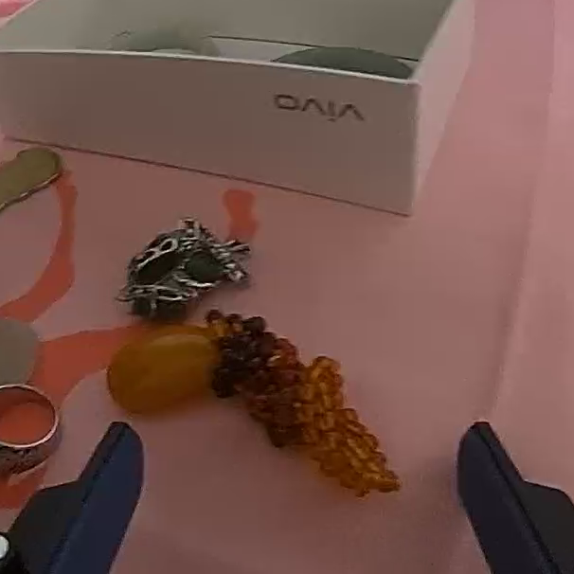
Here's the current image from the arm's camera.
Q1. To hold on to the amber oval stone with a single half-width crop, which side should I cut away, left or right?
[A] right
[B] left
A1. [A] right

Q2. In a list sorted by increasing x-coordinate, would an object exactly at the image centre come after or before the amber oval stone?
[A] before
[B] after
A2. [B] after

